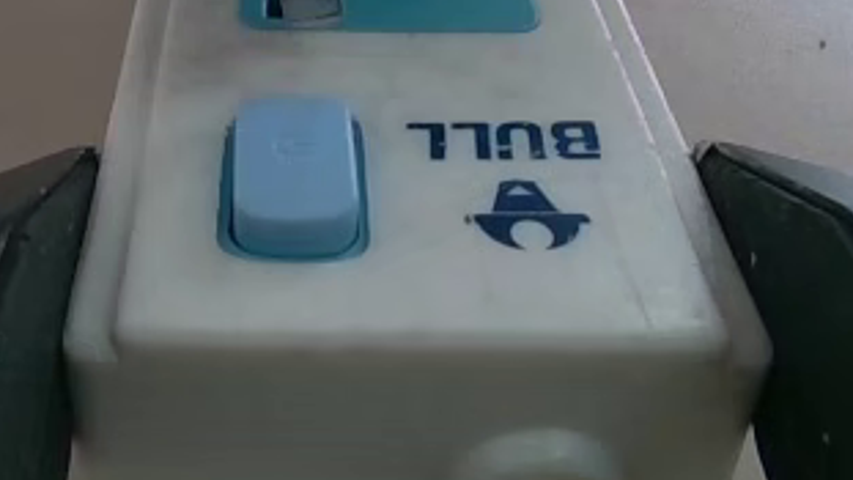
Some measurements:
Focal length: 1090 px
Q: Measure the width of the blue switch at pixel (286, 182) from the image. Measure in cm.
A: 1.2 cm
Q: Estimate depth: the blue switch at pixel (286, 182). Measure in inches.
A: 3.7 in
